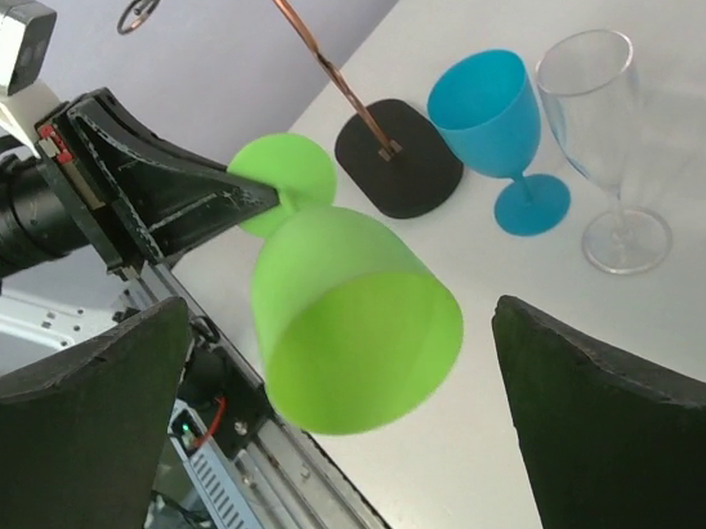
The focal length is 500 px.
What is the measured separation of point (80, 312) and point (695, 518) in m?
0.548

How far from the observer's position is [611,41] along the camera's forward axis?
0.974 feet

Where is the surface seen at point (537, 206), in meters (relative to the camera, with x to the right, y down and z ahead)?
(0.185, -0.058, 0.503)

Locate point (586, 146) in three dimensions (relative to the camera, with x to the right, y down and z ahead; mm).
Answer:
(150, -76, 320)

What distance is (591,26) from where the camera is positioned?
58.8 cm

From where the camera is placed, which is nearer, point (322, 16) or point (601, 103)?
point (601, 103)

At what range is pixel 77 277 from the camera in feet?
2.532

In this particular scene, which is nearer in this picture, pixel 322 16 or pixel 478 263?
pixel 478 263

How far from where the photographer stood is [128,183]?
11.20 inches

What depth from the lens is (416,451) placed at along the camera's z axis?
1.475 ft

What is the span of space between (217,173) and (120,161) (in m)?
0.054

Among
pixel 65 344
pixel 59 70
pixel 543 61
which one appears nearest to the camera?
pixel 543 61

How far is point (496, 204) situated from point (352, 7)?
1.747 feet

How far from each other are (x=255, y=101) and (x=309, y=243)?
0.692 metres

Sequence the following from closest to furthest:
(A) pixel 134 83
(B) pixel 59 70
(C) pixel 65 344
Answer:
(C) pixel 65 344 → (B) pixel 59 70 → (A) pixel 134 83

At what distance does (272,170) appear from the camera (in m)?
0.317

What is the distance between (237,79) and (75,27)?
0.782 feet

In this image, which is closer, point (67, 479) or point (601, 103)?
point (67, 479)

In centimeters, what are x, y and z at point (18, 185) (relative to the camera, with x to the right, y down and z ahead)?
(-18.7, -4.4, 27.6)

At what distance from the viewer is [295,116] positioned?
88.7 cm

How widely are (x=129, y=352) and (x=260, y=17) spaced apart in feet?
2.597

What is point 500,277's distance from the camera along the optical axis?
49.0 centimetres

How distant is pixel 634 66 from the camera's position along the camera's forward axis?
288mm
